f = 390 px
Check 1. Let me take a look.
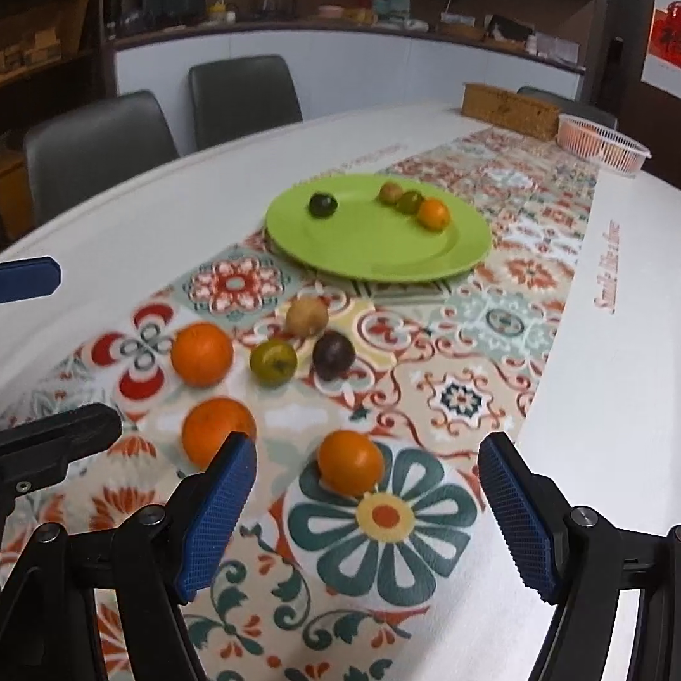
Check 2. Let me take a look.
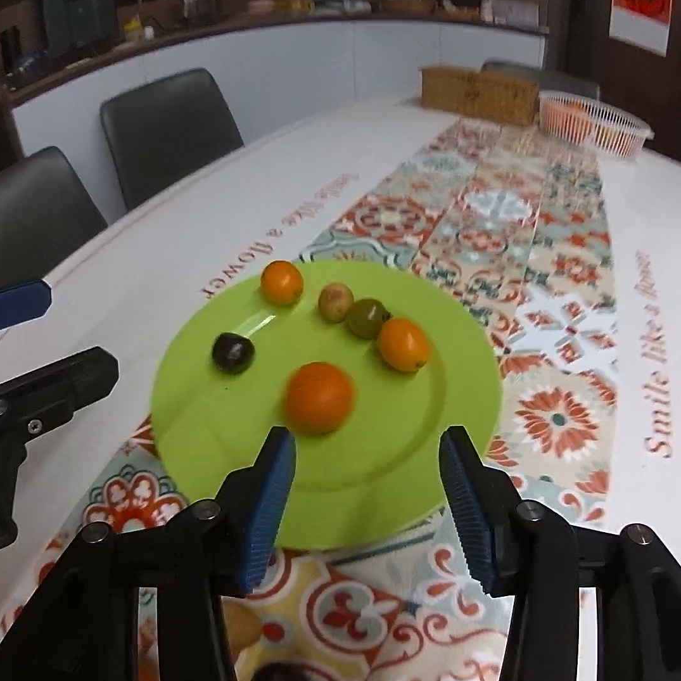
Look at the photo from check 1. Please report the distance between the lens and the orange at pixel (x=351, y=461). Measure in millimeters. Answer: about 176 mm
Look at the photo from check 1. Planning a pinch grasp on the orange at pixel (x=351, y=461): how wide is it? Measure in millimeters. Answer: about 33 mm
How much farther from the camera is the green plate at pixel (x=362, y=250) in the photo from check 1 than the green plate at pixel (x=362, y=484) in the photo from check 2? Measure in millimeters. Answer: 157 mm
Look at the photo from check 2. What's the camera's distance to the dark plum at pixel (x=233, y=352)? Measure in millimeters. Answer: about 242 mm
